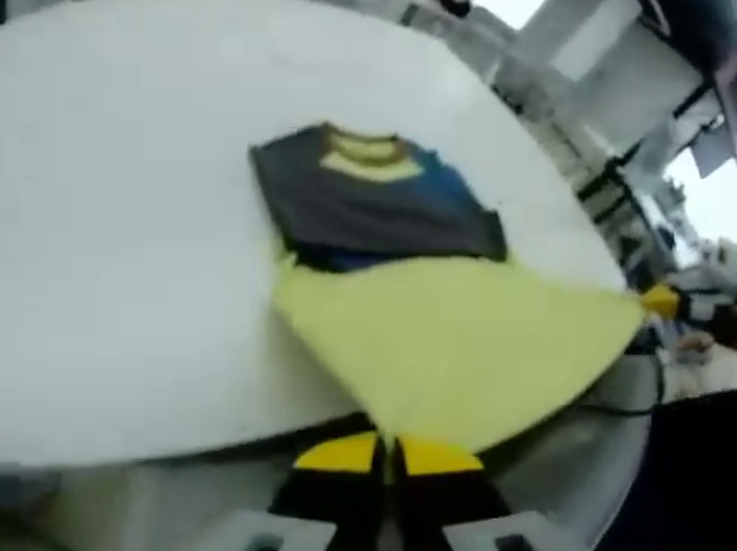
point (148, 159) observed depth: 29.7 centimetres
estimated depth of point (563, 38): 286.5 centimetres
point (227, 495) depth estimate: 18.1 centimetres
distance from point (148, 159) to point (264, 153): 13.9 centimetres
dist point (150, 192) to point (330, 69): 44.7 centimetres
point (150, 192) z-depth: 28.0 centimetres
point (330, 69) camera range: 56.2 centimetres
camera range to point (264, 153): 35.9 centimetres
